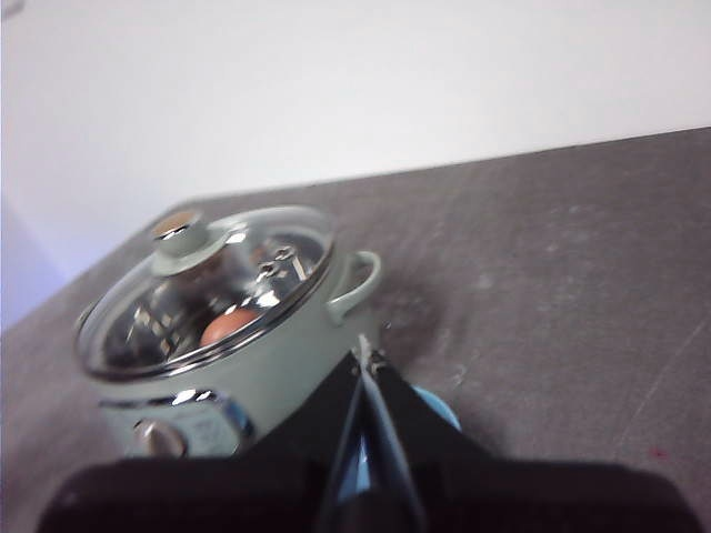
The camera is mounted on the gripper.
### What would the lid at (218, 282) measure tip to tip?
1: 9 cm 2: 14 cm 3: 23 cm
3

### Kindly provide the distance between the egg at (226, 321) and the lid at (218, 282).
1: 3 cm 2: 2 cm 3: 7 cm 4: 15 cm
3

